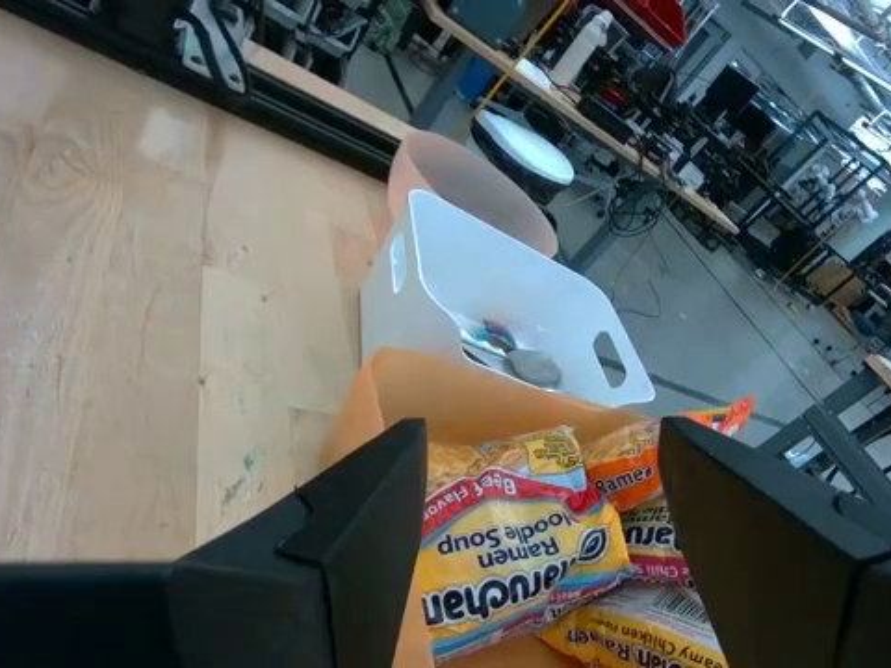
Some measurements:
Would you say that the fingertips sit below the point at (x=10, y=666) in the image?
No.
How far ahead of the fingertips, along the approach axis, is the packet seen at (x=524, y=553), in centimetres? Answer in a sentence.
The approach-axis offset between the TCP and the packet seen at (x=524, y=553) is 11.8 centimetres.
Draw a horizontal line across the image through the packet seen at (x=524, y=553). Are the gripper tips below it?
No.
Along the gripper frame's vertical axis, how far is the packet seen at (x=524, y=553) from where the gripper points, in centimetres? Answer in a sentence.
The up/down offset of the packet seen at (x=524, y=553) from the tool axis, in the gripper frame, is 12.8 centimetres down.
